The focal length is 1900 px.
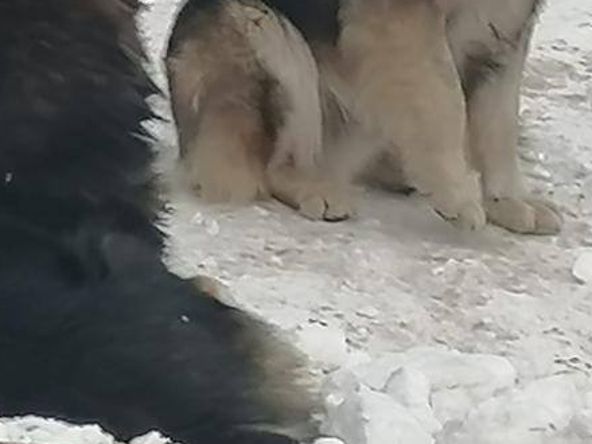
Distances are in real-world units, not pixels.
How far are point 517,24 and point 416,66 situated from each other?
0.33 meters

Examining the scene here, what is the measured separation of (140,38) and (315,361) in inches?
33.3

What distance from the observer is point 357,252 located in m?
4.88

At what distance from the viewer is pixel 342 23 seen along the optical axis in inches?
195

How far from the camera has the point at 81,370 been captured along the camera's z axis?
3.28 m

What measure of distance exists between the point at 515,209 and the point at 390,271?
428 millimetres

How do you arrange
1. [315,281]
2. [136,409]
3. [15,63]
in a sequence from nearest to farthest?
1. [136,409]
2. [15,63]
3. [315,281]

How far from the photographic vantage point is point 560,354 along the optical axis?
4.29 metres

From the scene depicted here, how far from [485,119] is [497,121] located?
3cm

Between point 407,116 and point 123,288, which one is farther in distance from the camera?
point 407,116

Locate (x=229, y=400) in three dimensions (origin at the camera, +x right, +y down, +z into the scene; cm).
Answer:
(-12, 31, 335)

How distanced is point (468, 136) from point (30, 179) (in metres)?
1.67

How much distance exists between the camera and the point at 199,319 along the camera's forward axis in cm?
355

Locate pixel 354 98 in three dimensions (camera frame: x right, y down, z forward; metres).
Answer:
(0.15, -0.33, 5.02)

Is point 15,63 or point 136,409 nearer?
point 136,409

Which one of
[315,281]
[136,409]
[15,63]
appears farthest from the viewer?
[315,281]

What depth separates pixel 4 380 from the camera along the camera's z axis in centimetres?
327

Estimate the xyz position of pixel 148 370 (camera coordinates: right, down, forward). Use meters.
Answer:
(-0.25, 0.25, 3.28)

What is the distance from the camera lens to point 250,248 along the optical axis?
488 cm

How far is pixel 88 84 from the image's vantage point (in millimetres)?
3957

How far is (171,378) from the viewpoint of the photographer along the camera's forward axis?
3.29 meters

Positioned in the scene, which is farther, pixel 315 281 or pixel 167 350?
pixel 315 281

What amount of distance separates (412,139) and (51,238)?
1.52 meters
